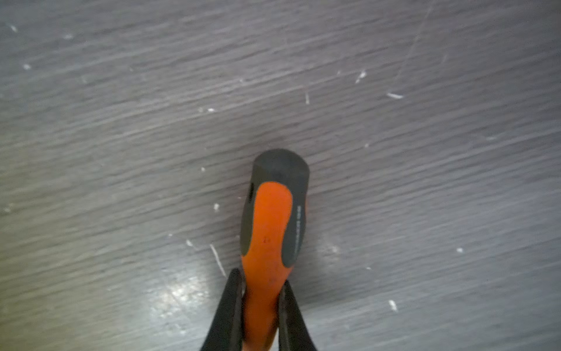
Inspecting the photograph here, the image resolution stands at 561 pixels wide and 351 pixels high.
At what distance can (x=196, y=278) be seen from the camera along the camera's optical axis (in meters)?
0.094

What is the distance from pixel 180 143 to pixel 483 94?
0.429 ft

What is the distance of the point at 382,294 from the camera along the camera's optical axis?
0.315 feet

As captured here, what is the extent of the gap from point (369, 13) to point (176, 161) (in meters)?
0.098

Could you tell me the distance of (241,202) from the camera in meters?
0.088

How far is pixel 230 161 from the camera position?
86mm

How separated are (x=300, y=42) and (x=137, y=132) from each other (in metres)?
0.077

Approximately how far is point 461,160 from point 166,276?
0.474 ft

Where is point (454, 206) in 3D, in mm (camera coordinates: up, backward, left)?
(-13, -90, -85)

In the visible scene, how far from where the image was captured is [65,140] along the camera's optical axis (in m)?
0.084

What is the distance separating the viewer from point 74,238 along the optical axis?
90 mm

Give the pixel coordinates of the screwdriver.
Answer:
(273, 218)

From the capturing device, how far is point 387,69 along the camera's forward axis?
0.081m

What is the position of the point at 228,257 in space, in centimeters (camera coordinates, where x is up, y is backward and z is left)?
(-3.6, -9.2, 2.0)

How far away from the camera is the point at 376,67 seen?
0.267 ft
